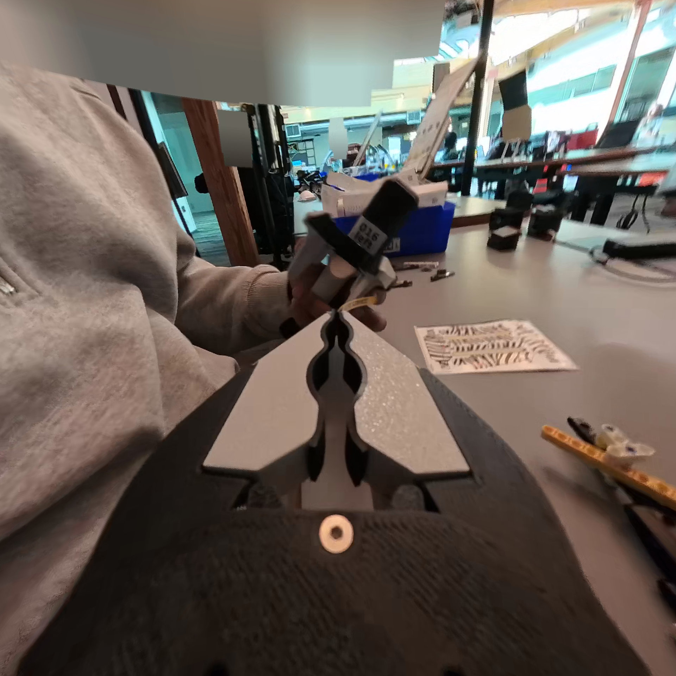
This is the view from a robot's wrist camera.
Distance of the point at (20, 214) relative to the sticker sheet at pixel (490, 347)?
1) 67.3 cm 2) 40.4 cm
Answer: 2)
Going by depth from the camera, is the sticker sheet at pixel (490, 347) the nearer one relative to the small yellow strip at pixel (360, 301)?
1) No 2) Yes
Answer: 1)
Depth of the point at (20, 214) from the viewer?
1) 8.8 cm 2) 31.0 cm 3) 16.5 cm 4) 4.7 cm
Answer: 3)
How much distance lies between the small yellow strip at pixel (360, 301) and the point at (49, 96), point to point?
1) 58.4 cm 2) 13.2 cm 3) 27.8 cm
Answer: 3)
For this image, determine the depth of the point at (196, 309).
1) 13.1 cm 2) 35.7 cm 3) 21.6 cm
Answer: 2)
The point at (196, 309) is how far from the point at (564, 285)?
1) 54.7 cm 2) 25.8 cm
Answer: 1)
